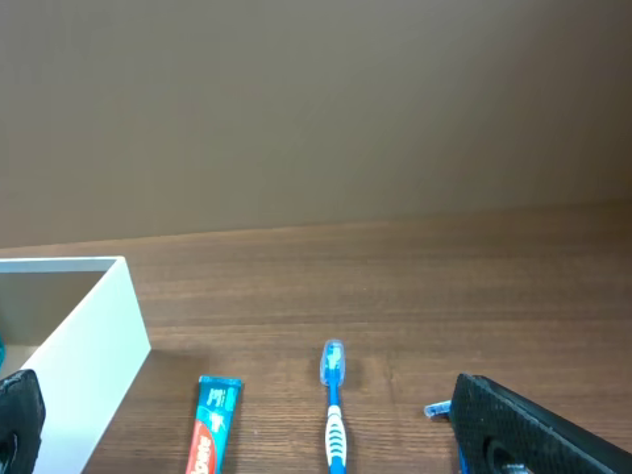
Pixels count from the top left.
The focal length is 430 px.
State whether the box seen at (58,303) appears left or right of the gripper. Left, as far as I can tell.
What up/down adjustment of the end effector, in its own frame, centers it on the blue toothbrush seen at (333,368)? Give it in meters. Move the gripper 0.160 meters down.
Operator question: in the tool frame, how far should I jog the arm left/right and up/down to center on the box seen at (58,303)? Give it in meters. Move 0.183 meters left and 0.145 meters down.
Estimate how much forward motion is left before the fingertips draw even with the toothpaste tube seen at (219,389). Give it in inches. About 7.2 inches.
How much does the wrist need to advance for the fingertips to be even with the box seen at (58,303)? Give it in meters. About 0.253 meters.
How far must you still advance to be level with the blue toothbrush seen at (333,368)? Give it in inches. About 7.4 inches along the axis.
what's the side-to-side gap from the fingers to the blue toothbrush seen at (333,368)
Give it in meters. Best guess: 0.058 meters right.
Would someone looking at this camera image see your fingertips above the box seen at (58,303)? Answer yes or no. No.
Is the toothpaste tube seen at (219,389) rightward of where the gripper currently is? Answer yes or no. No.
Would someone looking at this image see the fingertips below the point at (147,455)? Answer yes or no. No.
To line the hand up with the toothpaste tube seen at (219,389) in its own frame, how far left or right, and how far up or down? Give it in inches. You'd move 1.3 inches left and 7.0 inches down.
